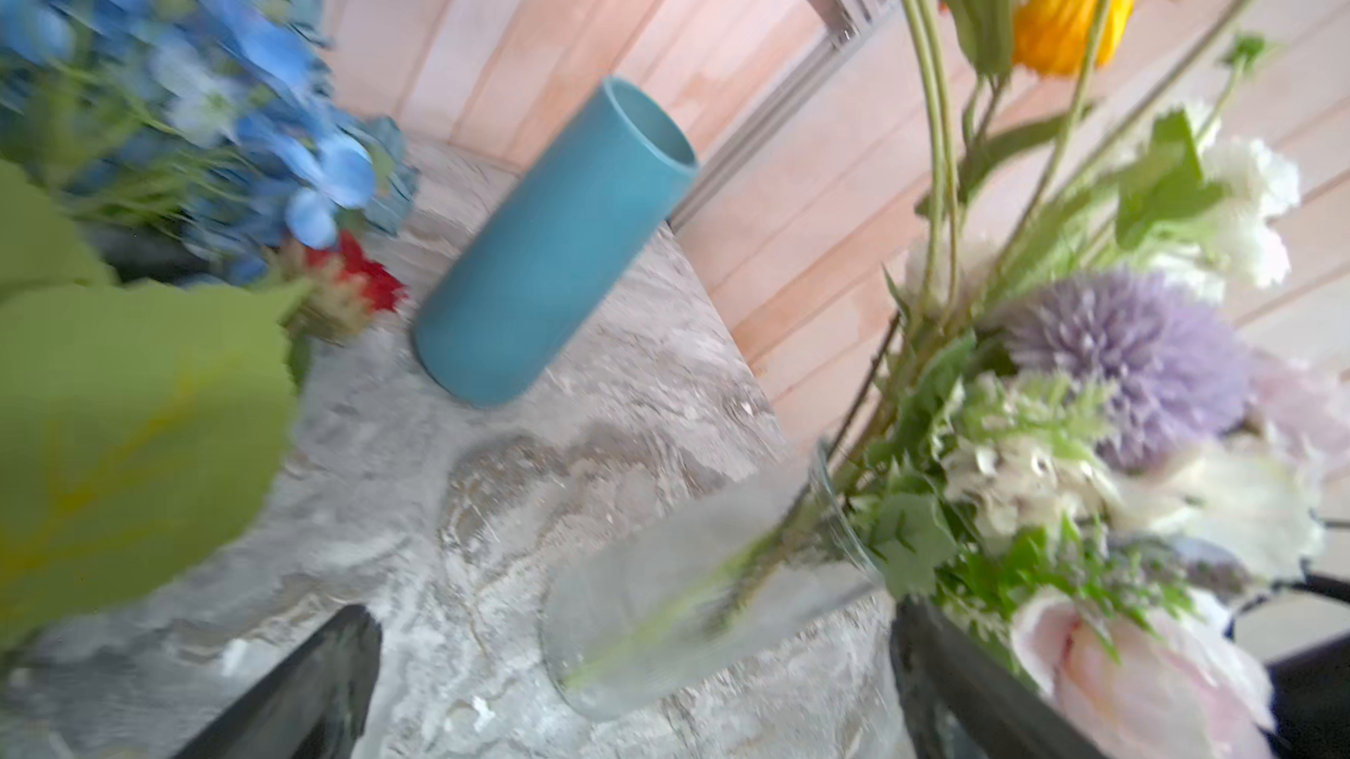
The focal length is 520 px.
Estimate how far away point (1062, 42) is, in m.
0.19
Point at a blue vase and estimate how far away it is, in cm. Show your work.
Pixel: (560, 241)
Endpoints: (442, 385), (665, 112)
Span in the image = sqrt((665 - 442)**2 + (385 - 112)**2) = 353 px
True span ~ 22.0 cm
Depth = focal length * true span / span in the image = 520 * 22.0 / 353 = 32.4 cm
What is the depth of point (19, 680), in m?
0.18
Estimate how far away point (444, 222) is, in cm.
46.9
